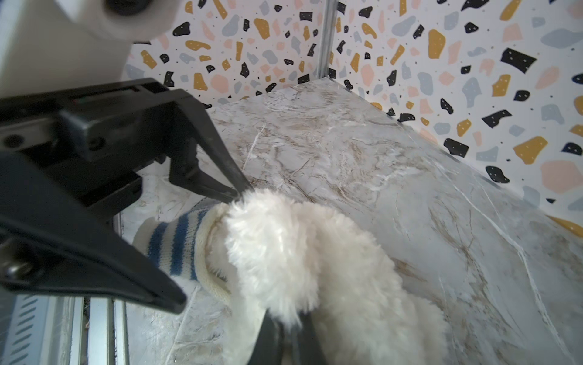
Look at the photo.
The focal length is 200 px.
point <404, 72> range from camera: 57.7 cm
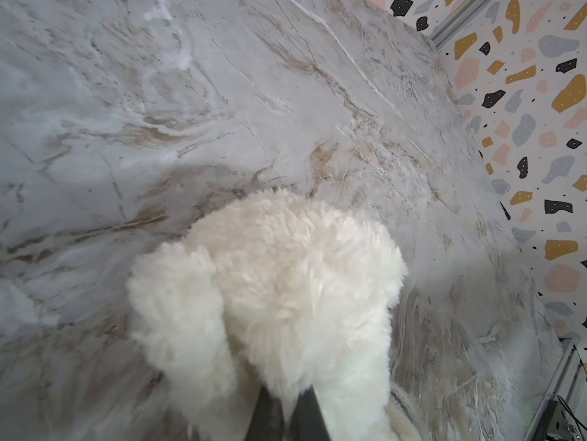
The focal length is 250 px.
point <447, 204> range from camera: 41.2 cm
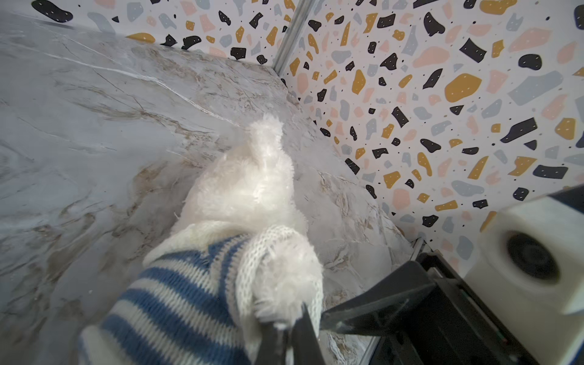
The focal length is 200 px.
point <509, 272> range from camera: 10.0 cm
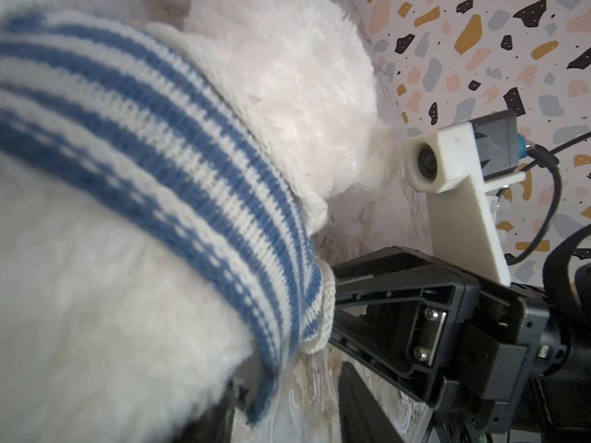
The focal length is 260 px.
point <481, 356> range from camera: 12.0 cm
